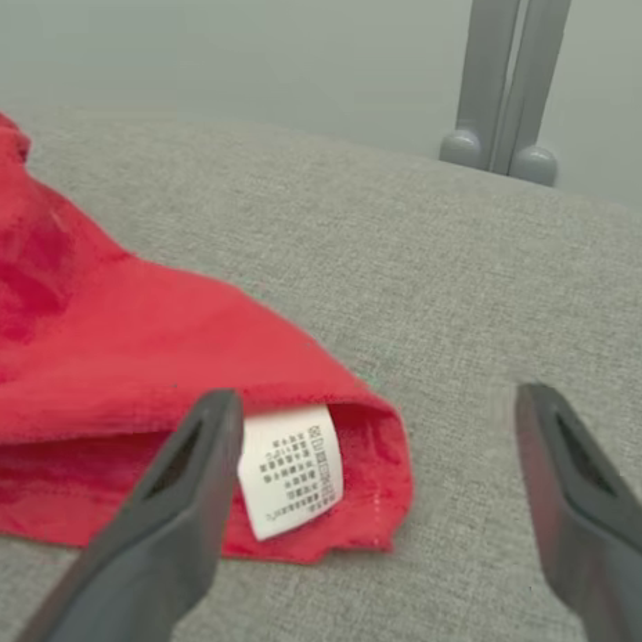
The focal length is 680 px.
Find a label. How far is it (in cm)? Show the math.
Location: (289, 466)
Edges: (276, 412), (304, 522)
Apparent size = √((304 - 276)² + (522 - 412)²) = 114 px
Actual size ≈ 2.8 cm
Depth = focal length · actual size / apparent size = 680 · 2.8 / 114 = 16.7 cm
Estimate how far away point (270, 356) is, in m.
0.18
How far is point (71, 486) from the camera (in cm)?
17.3
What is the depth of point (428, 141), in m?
0.64
